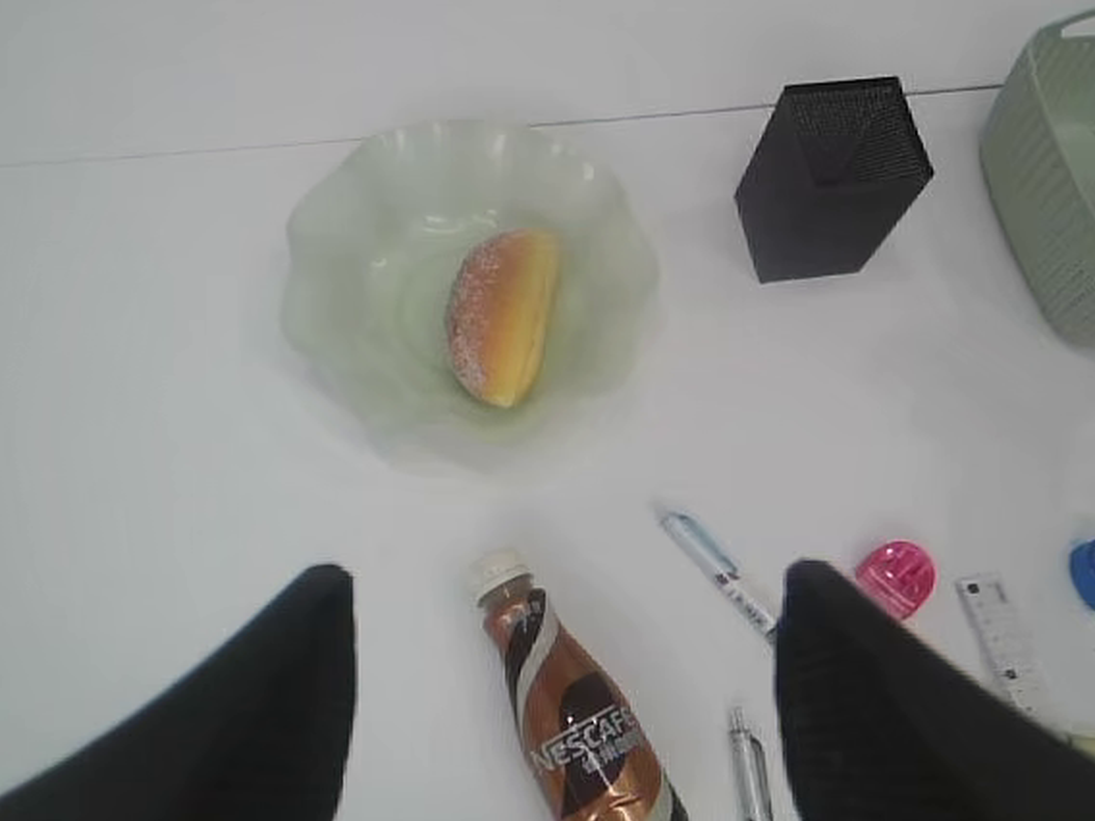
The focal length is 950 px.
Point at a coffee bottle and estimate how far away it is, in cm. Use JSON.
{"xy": [577, 741], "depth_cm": 45.2}
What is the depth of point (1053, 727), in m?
0.52
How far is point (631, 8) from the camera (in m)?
0.72
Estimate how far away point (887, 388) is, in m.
0.61
